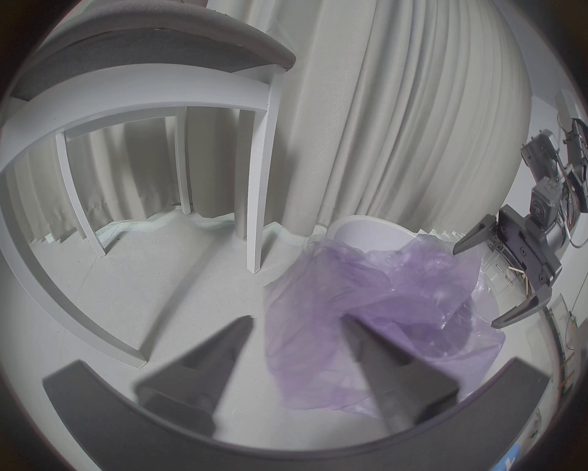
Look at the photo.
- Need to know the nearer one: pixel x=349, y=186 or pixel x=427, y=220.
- Should be pixel x=349, y=186.
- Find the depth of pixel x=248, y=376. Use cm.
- Depth: 21.7 cm.
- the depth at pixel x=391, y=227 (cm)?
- It's roughly 26.0 cm from the lens.
